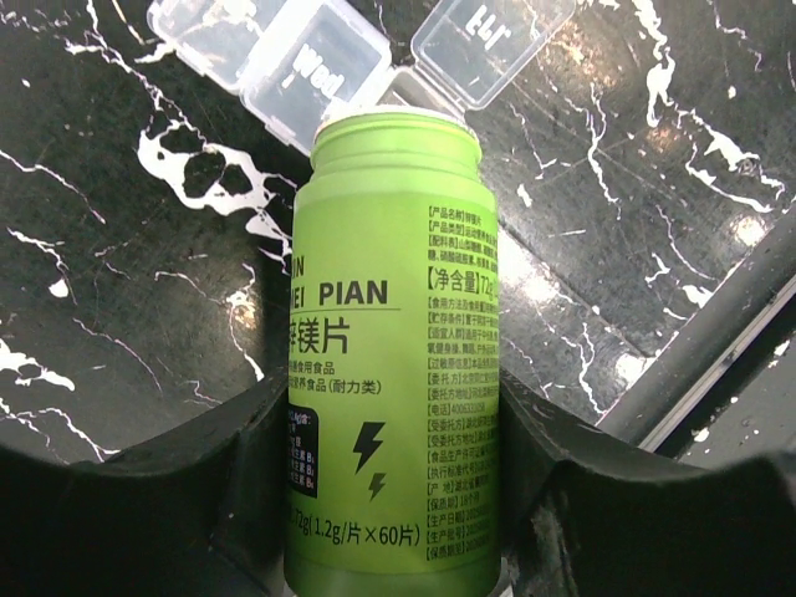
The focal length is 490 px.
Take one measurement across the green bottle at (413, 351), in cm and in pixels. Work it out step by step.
Physical size ≈ 4.5 cm
Endpoints: (290, 351), (498, 351)
Apparent size = 498 − 290 = 208 px
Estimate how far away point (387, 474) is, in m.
0.092
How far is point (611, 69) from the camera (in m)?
0.169
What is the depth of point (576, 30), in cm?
16.4
